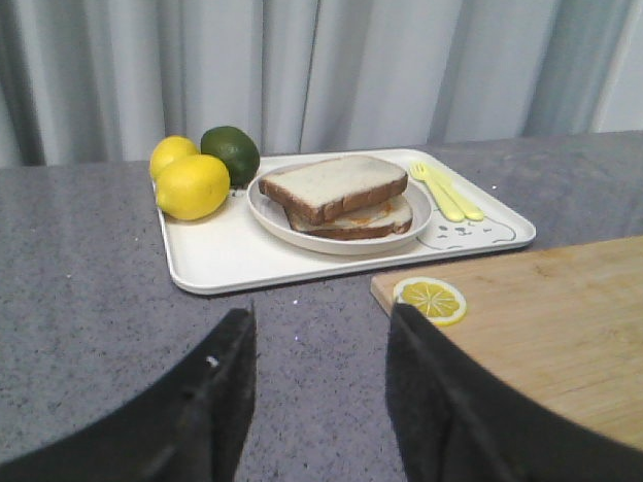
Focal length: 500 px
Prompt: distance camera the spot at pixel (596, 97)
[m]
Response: 0.894

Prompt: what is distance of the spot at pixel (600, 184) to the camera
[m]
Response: 0.690

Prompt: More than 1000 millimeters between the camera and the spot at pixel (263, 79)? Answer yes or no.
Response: no

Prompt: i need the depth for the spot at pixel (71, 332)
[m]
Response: 0.376

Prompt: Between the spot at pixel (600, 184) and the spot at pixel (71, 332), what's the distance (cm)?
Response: 65.8

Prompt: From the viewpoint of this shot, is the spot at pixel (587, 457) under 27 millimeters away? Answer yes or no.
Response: no

